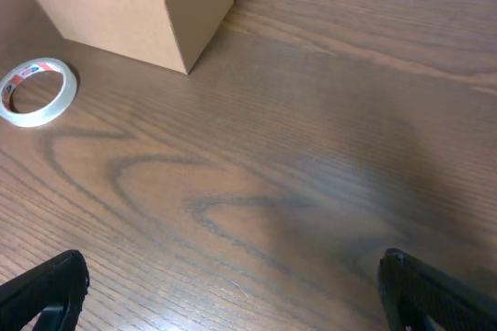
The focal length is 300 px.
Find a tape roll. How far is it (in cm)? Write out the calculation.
Position in the image: (28, 119)
Opposite edges: (4, 118), (67, 67)
Span in pixels = √((67 − 4)² + (118 − 67)²) = 81 px
Real span ≈ 9.0 cm
Distance from the camera = focal length × real span ÷ span in pixels = 300 × 9.0 ÷ 81 = 33.3 cm
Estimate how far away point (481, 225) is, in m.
0.249
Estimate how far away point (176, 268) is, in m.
0.257
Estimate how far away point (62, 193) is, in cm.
29.7
